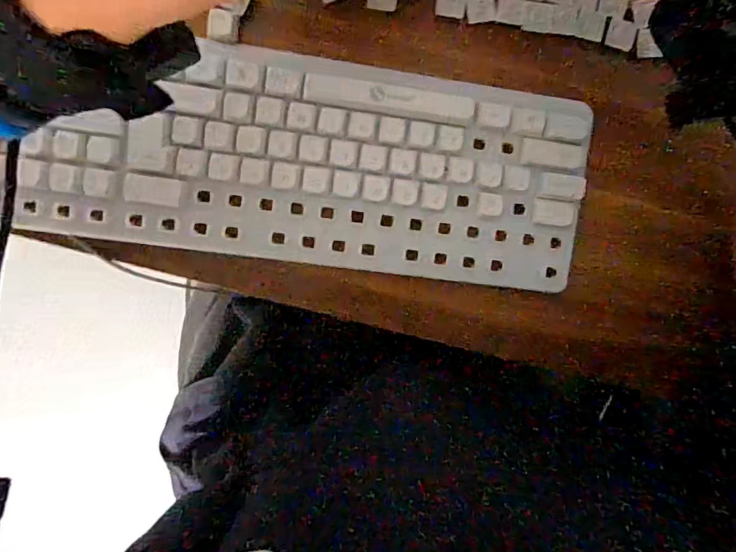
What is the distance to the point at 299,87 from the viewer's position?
0.276 metres

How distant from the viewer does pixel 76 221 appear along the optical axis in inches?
11.48

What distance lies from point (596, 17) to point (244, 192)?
251 millimetres

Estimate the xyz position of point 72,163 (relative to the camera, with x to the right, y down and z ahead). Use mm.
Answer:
(-173, -67, 281)

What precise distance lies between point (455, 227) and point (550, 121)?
92 mm

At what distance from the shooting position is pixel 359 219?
29.2cm

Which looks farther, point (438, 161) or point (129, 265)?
point (129, 265)

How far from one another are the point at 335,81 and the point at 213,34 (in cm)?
7.7

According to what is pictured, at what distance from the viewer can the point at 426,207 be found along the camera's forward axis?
0.955 feet

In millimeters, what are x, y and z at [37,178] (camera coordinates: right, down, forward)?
(-192, -59, 281)

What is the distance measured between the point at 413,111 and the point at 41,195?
0.746ft

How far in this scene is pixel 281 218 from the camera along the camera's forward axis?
0.960 feet

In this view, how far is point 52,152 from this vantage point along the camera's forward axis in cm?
27.7

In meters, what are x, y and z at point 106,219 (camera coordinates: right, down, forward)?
(-0.158, -0.036, 0.291)

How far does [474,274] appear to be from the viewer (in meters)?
0.299

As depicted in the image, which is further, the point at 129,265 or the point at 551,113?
the point at 129,265

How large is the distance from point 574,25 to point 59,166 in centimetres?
32.9

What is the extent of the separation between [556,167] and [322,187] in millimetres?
151

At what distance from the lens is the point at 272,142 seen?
283 millimetres

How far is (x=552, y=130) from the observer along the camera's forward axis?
11.11 inches
